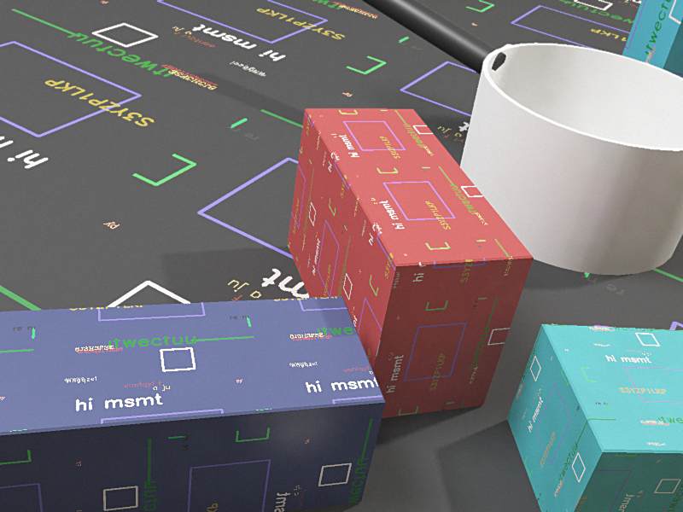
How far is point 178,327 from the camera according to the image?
0.34m

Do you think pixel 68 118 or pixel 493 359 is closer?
pixel 493 359

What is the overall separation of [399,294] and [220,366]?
84 mm

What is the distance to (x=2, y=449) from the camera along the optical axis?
0.28m

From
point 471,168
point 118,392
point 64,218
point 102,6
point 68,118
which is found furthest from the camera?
point 102,6

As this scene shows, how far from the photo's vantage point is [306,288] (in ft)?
1.55

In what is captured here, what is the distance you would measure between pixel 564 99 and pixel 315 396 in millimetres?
414

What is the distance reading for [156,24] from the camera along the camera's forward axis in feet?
2.60

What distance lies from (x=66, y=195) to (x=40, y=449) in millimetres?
266

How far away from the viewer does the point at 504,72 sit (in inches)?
23.79

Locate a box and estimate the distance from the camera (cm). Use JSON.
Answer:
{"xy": [405, 254], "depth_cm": 34.9}

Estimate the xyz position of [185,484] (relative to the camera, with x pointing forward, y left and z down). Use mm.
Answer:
(318, 61, 90)

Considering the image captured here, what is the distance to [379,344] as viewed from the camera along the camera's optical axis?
0.37m

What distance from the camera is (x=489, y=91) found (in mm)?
530

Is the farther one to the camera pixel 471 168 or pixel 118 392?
pixel 471 168

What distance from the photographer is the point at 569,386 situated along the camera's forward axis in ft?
1.13

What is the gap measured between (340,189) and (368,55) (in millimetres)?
432

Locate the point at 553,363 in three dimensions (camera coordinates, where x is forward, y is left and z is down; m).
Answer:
(0.361, -0.095, 0.048)
